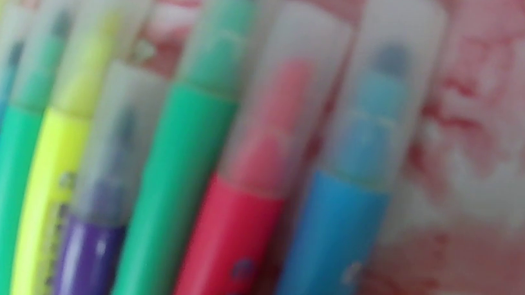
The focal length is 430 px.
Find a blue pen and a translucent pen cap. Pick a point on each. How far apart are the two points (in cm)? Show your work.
Blue pen: at (403, 23), depth ≈ 7.9 cm
Translucent pen cap: at (395, 57), depth ≈ 7.9 cm
Difference in the image plane ≈ 0.8 cm
Depth difference = 7.9 - 7.9 = 0.0 cm
Straight-line distance = √(difference in the image plane² + depth difference²) = √(0.8² + 0.0²) = 0.8 cm
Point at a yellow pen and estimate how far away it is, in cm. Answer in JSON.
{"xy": [117, 4], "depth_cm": 9.0}
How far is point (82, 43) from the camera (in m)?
0.088
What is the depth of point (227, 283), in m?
0.084
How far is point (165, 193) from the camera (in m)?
0.084
